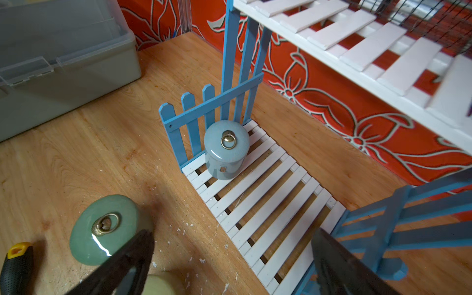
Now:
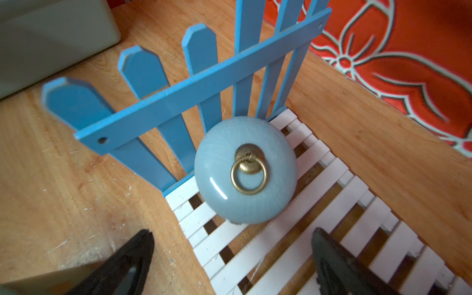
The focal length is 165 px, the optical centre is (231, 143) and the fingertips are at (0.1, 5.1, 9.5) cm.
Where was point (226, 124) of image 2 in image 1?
[217, 123]
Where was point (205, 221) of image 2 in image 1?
[205, 180]
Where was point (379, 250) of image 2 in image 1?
[299, 191]
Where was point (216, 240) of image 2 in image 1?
[212, 189]
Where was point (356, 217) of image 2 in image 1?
[288, 176]
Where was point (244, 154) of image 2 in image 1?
[226, 134]
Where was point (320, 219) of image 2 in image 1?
[268, 178]
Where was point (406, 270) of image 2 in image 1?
[312, 200]
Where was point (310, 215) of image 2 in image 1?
[263, 176]
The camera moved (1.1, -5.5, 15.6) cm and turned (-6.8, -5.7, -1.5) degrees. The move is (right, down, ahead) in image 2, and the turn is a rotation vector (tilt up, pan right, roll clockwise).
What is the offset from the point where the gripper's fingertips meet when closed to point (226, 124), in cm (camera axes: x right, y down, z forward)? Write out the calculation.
In image 1: (217, 123)
Lens distortion: small
Without the rotation = (217, 123) rotated by (6.8, 5.7, 1.5) degrees = (234, 103)
Shift in y = 103 - 124 = -21 px
Pixels from centre = 103 - 143 = -40 px
Depth = (focal length * move down - pixels from centre * move ahead) / shift = (165 * (-5.5) - (-40) * 15.6) / (-21) = (-907.5 - (-624)) / (-21) = -283.5 / (-21) = 13.5 cm
Right of the camera = (x - centre x) * depth / focal length = (226 - 231) * 13.5 / 165 = -0.4 cm
Down from the camera = (y - centre y) * depth / focal length = (124 - 143) * 13.5 / 165 = -1.6 cm
From the fingertips = (right, down, depth) - fingertips = (-0.4, -1.6, 13.5) - (0.1, 5.1, 9.5) = (-0.5, -6.7, 4.0) cm
Between the fingers? no
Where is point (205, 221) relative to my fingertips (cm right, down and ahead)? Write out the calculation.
In image 1: (205, 180)
Lens distortion: small
Without the rotation = (205, 180) rotated by (6.8, 5.7, 1.5) degrees = (221, 159)
Shift in y = 159 - 221 = -62 px
Pixels from centre = 159 - 143 = 16 px
Depth = (focal length * move down - pixels from centre * move ahead) / shift = (165 * (-5.5) - 16 * 15.6) / (-62) = (-907.5 - 249.6) / (-62) = -1157.1 / (-62) = 18.7 cm
Right of the camera ≈ -2.9 cm
Down from the camera ≈ 8.2 cm
From the fingertips = (right, down, depth) - fingertips = (-2.9, 8.2, 18.7) - (0.1, 5.1, 9.5) = (-3.0, 3.1, 9.2) cm
Between the fingers? no
